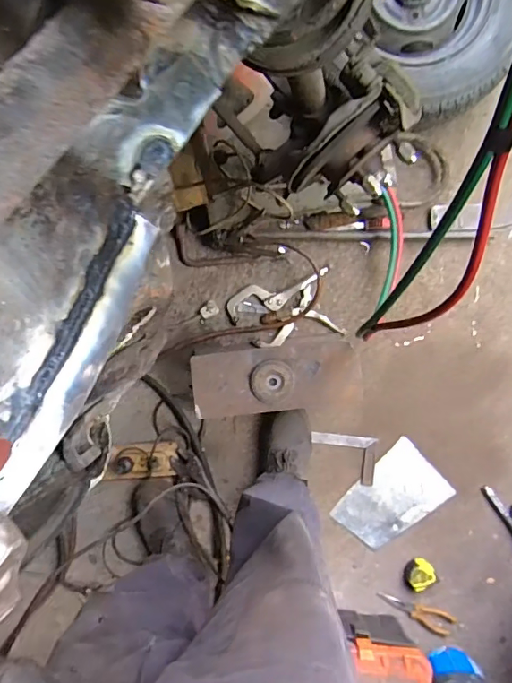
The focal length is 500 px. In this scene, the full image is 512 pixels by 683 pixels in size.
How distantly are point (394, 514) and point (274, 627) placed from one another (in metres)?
0.78

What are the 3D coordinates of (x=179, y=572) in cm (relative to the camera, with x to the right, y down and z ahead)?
(-15.3, 46.1, 100.5)

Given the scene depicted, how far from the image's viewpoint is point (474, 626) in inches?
50.12

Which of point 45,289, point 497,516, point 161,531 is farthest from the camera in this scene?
point 497,516

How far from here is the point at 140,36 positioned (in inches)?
7.11

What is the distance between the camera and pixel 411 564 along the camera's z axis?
125.9cm

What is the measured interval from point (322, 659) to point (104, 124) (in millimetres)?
544

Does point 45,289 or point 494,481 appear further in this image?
point 494,481

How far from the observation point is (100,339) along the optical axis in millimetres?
291

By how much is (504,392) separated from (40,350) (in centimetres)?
119.6

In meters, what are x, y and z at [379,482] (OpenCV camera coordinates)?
(0.305, 0.349, 1.244)

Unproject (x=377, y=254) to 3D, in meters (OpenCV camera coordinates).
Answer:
(0.292, -0.210, 1.209)

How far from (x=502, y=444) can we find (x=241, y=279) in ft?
2.49

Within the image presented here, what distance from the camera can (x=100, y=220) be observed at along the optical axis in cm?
25.7

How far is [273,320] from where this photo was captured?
3.946 feet

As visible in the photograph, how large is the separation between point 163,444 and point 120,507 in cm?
19.3

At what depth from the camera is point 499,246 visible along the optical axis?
120.3cm

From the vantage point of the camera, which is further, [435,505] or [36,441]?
[435,505]

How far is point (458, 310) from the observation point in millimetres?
1211

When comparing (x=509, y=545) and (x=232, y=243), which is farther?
(x=509, y=545)

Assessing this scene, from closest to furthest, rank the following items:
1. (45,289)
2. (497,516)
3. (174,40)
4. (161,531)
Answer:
(174,40), (45,289), (161,531), (497,516)

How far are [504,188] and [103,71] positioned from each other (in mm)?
1250

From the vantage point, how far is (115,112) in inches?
9.44
